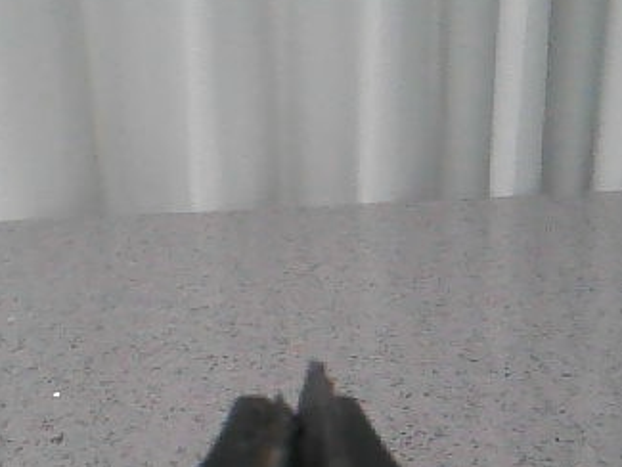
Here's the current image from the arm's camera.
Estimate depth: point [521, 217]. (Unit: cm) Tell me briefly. Maybe 71.1 cm.
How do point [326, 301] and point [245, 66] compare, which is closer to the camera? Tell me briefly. point [326, 301]
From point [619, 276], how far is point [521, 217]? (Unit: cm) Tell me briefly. About 12.6 cm.
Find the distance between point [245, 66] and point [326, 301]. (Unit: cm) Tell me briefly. That's roughly 22.9 cm.
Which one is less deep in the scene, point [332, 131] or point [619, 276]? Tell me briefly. Point [619, 276] is nearer the lens.
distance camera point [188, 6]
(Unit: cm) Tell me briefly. The camera is 68.0 cm from point [188, 6].
